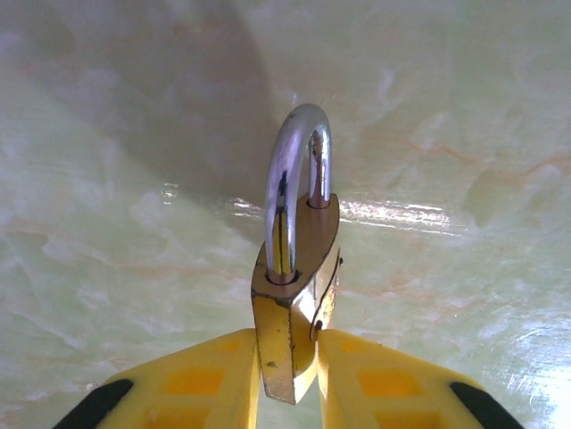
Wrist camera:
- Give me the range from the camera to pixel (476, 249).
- around 123 mm
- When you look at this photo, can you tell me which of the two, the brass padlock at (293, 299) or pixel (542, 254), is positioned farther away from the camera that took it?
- pixel (542, 254)
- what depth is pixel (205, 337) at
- around 151 mm
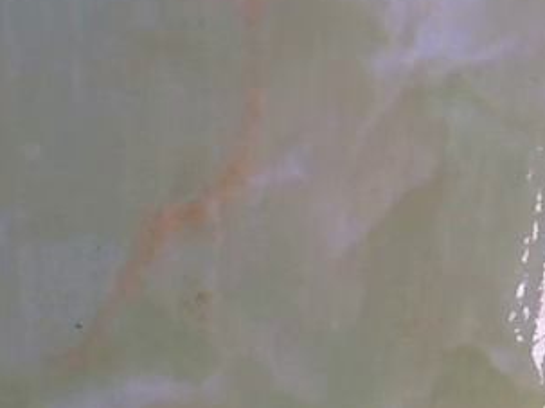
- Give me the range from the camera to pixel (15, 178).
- around 80 mm
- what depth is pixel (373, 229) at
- around 80 mm
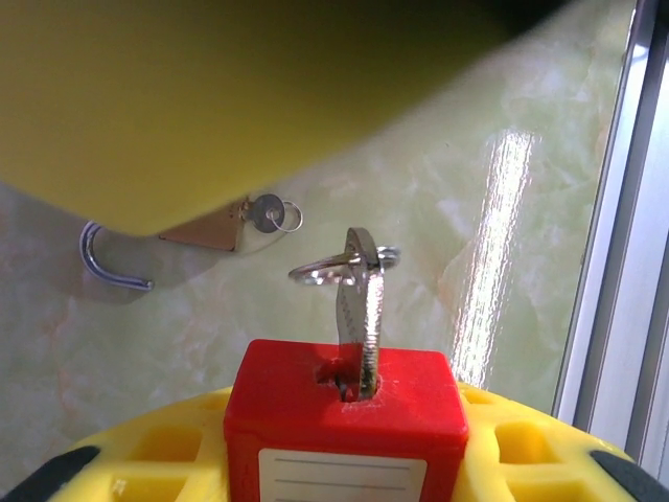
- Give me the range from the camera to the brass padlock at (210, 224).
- around 203 mm
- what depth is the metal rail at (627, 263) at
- around 215 mm
